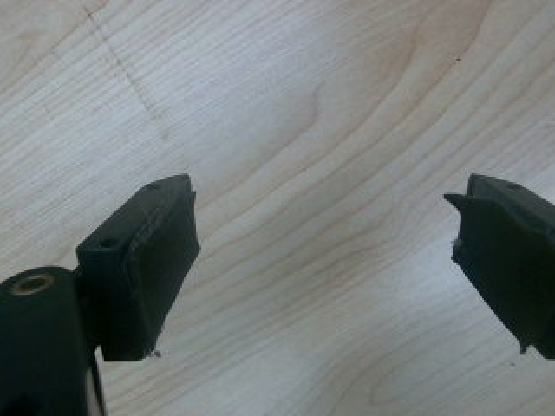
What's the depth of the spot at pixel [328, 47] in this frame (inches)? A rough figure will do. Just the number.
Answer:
7
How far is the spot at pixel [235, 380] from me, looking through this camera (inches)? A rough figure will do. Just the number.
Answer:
7
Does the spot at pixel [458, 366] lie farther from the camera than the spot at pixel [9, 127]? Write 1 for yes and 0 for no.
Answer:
0
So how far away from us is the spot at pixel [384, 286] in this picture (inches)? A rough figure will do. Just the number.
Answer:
6
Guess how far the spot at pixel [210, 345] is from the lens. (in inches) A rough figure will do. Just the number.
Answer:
7
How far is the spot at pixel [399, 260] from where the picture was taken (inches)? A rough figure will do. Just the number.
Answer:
6
